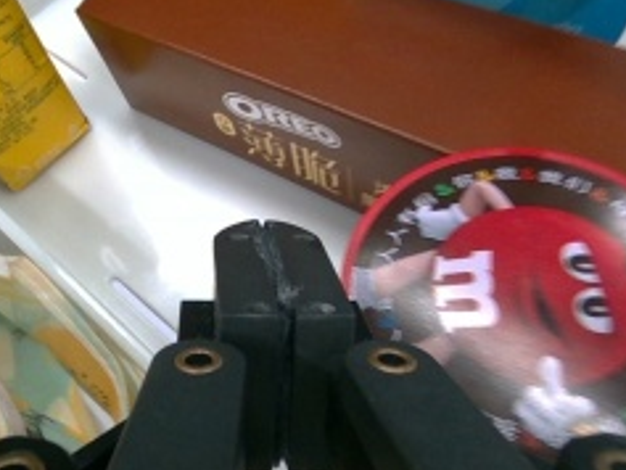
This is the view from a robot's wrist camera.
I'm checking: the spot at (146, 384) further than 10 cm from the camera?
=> No.
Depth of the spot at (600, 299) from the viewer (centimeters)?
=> Approx. 10.6 cm.
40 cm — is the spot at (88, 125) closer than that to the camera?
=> Yes.
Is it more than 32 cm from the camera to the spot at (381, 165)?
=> No.
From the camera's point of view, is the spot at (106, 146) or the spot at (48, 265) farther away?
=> The spot at (106, 146).
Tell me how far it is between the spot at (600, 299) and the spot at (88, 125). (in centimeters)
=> Approx. 19.0 cm.
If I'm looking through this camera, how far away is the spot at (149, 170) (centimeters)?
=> Approx. 21.5 cm.
